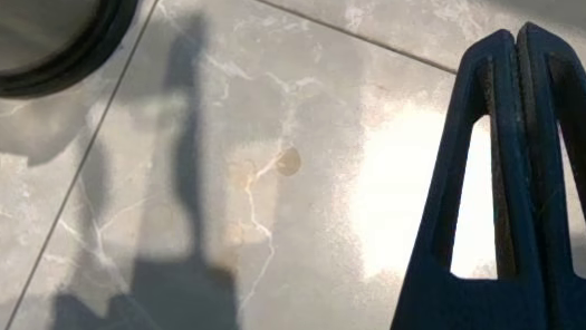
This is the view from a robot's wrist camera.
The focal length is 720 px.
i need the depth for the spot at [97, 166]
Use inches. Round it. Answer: 29 inches
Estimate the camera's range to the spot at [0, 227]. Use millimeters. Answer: 759 millimeters
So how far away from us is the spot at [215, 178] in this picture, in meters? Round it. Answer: 0.70 meters
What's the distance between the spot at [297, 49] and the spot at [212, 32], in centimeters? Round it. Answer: 9 centimeters
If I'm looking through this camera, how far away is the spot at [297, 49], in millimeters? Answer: 681 millimeters
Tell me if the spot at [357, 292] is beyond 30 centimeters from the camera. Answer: yes
